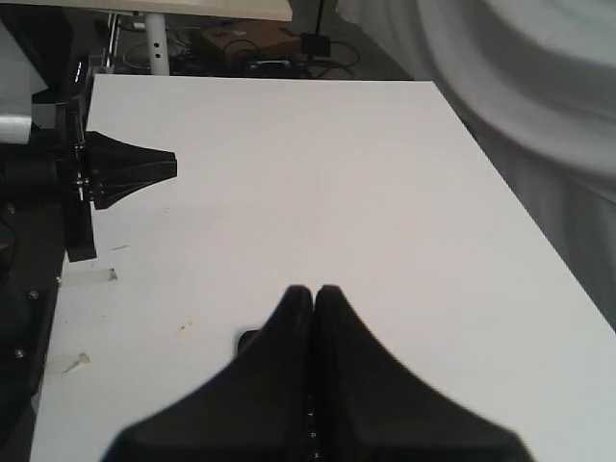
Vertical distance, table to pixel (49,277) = 1.5 centimeters
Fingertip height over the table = 39.6 centimeters
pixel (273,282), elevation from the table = 0.0 centimeters
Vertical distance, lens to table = 50.4 centimeters
